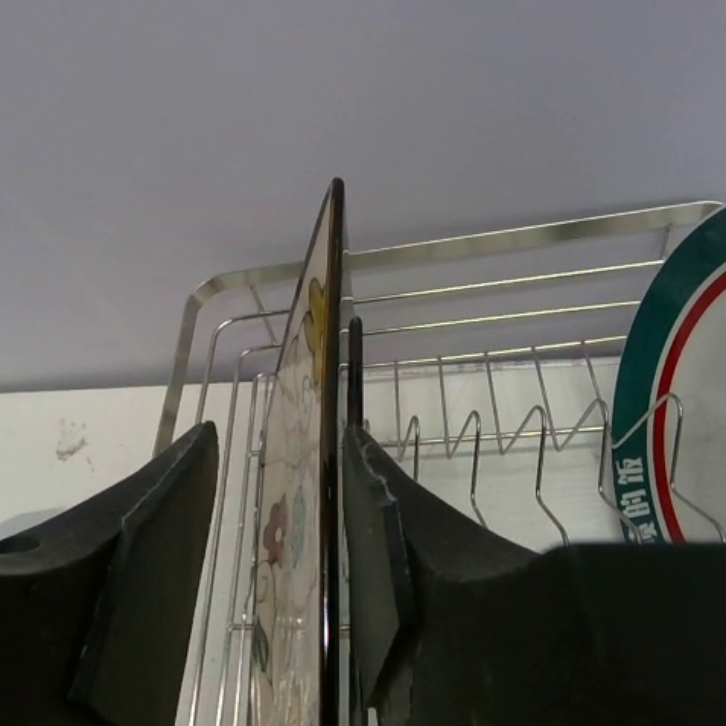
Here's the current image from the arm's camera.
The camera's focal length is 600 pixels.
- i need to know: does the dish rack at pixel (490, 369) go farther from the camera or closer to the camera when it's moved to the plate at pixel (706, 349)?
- Closer
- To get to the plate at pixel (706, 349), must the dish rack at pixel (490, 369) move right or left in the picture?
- Right
